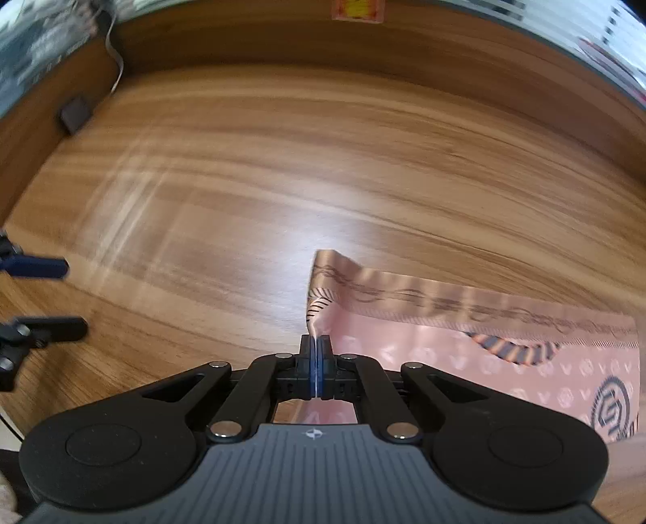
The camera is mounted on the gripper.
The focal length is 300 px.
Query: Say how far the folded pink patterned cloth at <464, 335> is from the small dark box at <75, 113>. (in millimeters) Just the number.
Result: 686
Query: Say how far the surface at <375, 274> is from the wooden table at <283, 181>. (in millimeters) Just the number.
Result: 130
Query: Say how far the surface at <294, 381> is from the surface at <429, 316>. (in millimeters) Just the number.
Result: 166
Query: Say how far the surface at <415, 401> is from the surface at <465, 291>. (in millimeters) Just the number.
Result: 182
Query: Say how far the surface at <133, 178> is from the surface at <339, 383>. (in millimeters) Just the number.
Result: 355
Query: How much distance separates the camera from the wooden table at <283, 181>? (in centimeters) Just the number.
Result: 28.7
